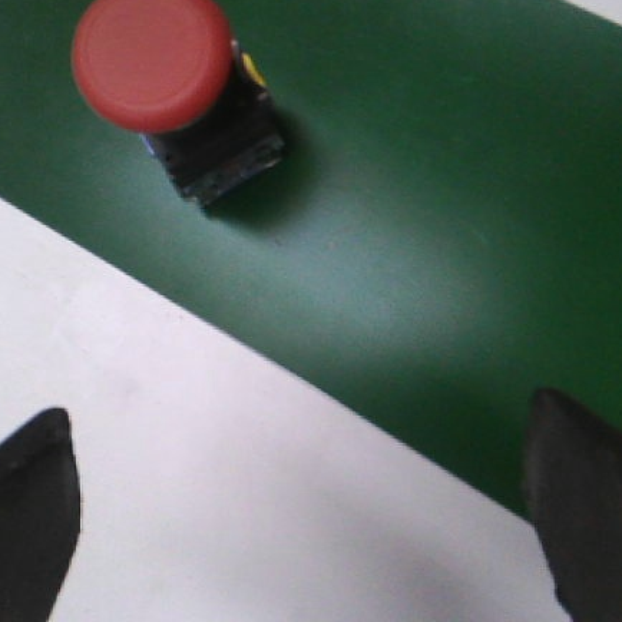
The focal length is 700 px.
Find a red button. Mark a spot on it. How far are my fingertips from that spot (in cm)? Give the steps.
Where the fingertips would meet: at (307, 453), depth ≈ 11.7 cm
Red button: at (152, 59), depth ≈ 15.3 cm
Ahead = object depth − fingertip depth = 15.3 − 11.7 = 3.6 cm
Right of the fingertips ≈ -3.3 cm
Down from the fingertips ≈ -7.6 cm
Straight-line distance = √(ahead² + right² + down²) = √(3.6² + (-3.3)² + (-7.6)²) = 9.0 cm
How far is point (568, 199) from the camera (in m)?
0.218
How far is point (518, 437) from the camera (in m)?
0.210
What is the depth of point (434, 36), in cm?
23.1
